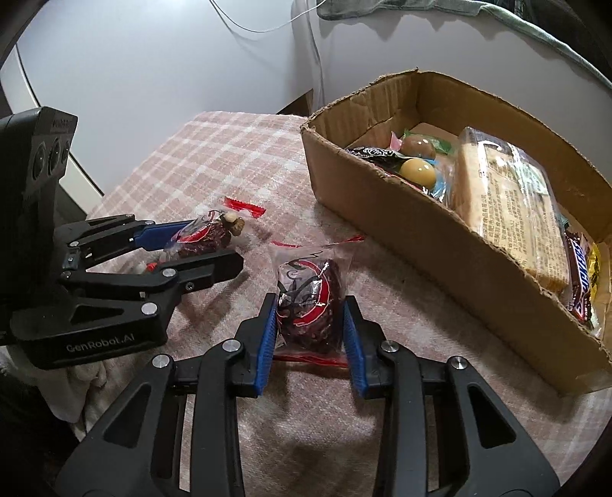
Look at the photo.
please estimate depth for the cardboard box at (402, 229)
Use a full sentence. -> From the lens, the cardboard box at (402, 229) is about 10.9cm away.
I'd like to know the distance between the cardboard box at (402, 229) and the spot at pixel (453, 246). Use a full sentence. -> A string stretched from the cardboard box at (402, 229) to the spot at pixel (453, 246) would measure 3.0cm.
Estimate the camera's range to the spot at pixel (329, 189). Use a full sentence. -> The spot at pixel (329, 189) lies at roughly 14.0cm from the camera.
The spot at pixel (371, 410) closer than the spot at pixel (489, 273)? -> No
